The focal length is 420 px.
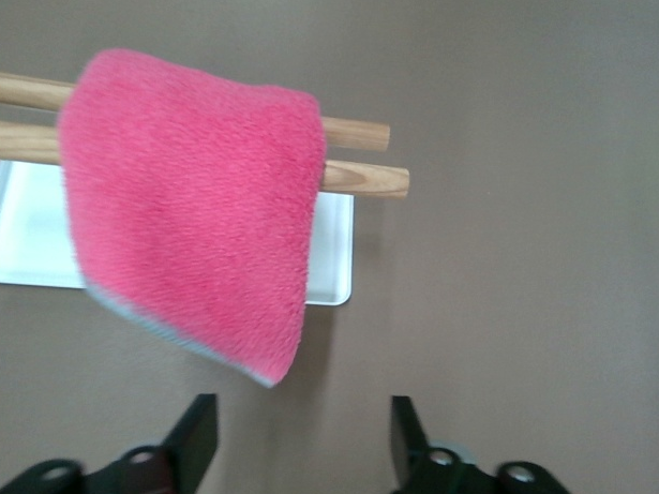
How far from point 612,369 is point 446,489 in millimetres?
277

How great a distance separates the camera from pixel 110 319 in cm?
25.3

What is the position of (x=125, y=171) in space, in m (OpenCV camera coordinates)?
(-0.074, -0.027, 0.150)

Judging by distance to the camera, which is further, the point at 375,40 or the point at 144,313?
the point at 375,40

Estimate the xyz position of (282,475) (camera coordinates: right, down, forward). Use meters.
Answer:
(-0.028, 0.137, 0.245)

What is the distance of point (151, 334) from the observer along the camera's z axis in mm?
255

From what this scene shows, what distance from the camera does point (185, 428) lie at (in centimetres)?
12.8

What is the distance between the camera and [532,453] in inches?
10.80

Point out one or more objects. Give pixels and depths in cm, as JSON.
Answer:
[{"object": "rack", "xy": [368, 180], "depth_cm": 17.1}, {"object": "small pink-red terry towel", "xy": [193, 208], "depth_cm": 15.6}]

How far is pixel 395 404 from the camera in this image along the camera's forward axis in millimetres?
146

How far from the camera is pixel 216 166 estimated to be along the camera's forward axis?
0.518 feet

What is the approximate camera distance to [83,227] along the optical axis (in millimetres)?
144

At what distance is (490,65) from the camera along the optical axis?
363 mm

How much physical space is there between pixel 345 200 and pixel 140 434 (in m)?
0.196

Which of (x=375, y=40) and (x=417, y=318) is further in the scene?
(x=375, y=40)

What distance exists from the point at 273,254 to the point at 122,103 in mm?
77

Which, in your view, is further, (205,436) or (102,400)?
(102,400)

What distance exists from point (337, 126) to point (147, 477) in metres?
0.167
